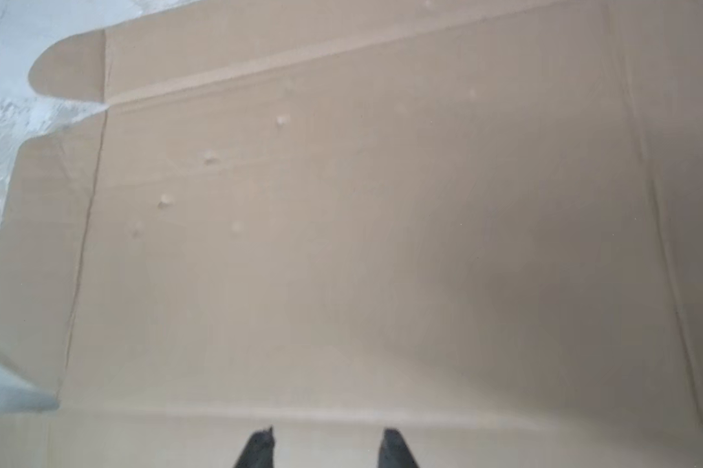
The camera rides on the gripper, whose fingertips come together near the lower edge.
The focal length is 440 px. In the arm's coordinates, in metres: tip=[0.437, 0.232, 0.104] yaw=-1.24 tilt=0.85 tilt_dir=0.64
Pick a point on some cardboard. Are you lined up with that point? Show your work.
Cardboard: pixel (445, 192)
Where the gripper would land if lowered straight down: (394, 418)
Gap right in the picture ≈ 0.028 m
Gap up in the picture ≈ 0.084 m
Picture right, in the arm's axes = (cos(yaw), sin(yaw)) = (cos(-1.24), sin(-1.24)) = (0.325, -0.946)
Picture up, in the arm's axes = (-sin(yaw), cos(yaw)) = (0.946, 0.325)
Move = gap right × picture right + gap up × picture up = 0.028 × (0.325, -0.946) + 0.084 × (0.946, 0.325) = (0.089, 0.001) m
Target = tip + move = (0.437, 0.232) + (0.089, 0.001) = (0.526, 0.233) m
Length of the move = √(0.089² + 0.001²) = 0.089 m
Lined up (within 0.02 m)? 0.089 ≥ 0.02, so no
